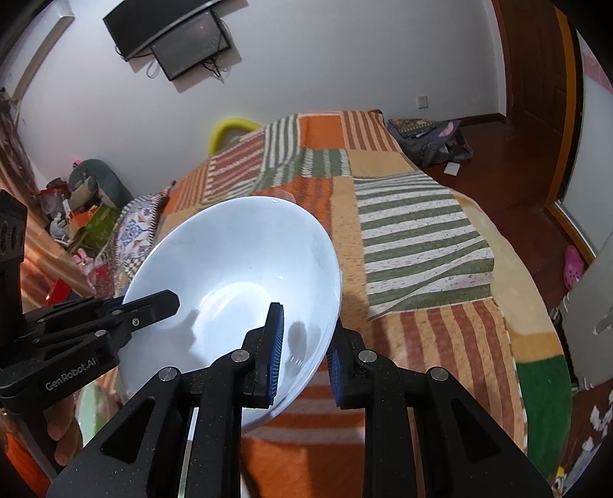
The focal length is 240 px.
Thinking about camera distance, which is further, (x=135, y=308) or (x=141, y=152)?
(x=141, y=152)

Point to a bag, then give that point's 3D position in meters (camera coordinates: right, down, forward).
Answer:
(433, 142), at (0.742, -0.625, 1.059)

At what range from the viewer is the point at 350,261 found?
0.256m

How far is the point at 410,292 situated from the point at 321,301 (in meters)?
0.114

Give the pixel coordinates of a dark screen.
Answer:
(192,50)

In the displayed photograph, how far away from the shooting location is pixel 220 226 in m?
0.165

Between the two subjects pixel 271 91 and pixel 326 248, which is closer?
pixel 326 248

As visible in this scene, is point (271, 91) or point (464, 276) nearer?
point (464, 276)

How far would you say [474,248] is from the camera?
18.6 centimetres

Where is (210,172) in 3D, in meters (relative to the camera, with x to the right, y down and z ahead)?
(-0.277, -0.255, 0.670)

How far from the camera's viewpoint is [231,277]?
172mm

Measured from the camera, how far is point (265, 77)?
1063 mm

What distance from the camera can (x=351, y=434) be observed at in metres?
0.134

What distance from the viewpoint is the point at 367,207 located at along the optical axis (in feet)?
0.966

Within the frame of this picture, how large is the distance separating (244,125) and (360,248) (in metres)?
1.314

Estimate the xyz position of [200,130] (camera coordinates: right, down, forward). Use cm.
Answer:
(-61.5, -77.3, 123.3)

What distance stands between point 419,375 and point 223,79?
1.495 meters

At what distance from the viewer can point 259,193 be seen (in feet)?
1.437

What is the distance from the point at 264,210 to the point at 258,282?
1.96 inches
